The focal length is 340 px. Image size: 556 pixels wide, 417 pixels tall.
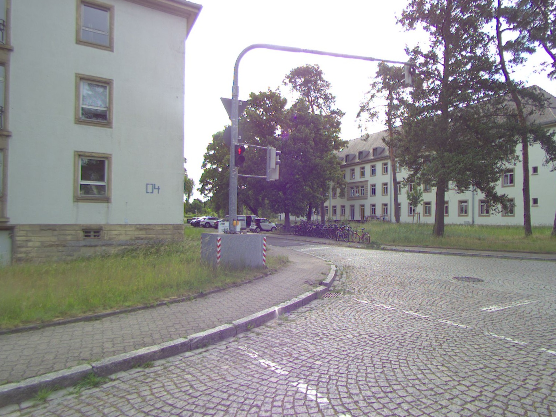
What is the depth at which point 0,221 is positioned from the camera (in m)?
14.8

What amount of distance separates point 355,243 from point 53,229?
15.0 metres

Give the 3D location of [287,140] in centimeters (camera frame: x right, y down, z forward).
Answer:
(80, -542, 2841)

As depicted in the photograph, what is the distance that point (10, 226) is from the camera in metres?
15.2

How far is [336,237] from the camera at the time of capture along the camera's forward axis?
21.6 m

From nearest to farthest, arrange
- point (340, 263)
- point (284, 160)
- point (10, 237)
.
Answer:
1. point (340, 263)
2. point (10, 237)
3. point (284, 160)

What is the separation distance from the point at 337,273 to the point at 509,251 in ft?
33.6

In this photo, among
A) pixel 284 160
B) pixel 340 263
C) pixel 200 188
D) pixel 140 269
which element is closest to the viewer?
pixel 140 269

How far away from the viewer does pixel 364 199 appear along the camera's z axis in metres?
63.8

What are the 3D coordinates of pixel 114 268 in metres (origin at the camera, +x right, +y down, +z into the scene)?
(-3.42, 1.22, 7.30)

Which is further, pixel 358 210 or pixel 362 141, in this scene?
pixel 362 141

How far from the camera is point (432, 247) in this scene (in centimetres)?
1635

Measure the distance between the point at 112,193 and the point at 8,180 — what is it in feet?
13.0

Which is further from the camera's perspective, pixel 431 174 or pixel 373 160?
pixel 373 160

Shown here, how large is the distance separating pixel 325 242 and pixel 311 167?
11.3 m

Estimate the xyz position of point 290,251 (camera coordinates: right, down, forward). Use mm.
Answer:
(569, 1827, 15280)

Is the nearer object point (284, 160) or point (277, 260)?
point (277, 260)

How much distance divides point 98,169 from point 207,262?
1414 centimetres

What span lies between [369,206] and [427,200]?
11280 millimetres

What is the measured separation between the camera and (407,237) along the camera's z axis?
64.9 ft

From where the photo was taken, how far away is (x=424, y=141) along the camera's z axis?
73.3 feet

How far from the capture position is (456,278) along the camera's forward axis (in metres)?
8.40

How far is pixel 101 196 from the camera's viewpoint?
16404 mm
